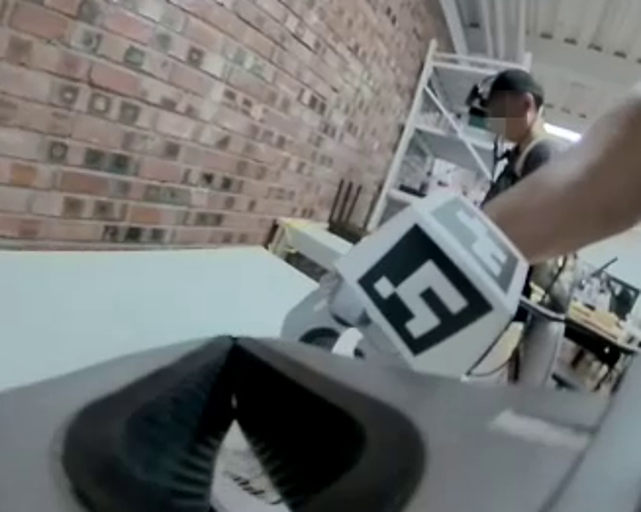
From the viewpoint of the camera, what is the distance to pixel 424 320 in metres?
0.15

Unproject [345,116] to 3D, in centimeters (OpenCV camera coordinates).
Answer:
(14.0, -60.8, 126.3)

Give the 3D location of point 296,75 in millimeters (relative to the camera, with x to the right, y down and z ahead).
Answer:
(-48, -610, 902)

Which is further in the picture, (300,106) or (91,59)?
(300,106)

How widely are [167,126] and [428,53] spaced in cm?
186.2

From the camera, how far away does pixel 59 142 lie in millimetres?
403

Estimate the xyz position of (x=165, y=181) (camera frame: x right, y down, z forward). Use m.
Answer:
(-0.394, -0.187, 0.672)

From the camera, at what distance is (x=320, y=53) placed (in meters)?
0.95

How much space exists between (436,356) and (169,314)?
0.990ft

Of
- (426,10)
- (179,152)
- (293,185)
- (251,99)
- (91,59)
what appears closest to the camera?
(91,59)

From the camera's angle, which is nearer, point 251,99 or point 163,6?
point 163,6

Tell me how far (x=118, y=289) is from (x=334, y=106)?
1.12 m

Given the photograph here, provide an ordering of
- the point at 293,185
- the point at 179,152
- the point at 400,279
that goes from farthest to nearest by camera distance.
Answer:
the point at 293,185 → the point at 179,152 → the point at 400,279

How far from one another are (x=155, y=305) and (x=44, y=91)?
47.7cm

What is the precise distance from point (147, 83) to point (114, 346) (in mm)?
578

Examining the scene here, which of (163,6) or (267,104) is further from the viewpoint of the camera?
(267,104)

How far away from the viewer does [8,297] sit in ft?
0.65

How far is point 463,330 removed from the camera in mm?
140

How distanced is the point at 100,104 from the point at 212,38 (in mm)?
345

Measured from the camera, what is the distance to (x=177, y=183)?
0.70m

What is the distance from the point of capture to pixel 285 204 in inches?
46.59

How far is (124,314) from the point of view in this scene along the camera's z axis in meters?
0.29

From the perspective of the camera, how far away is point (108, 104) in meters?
0.45
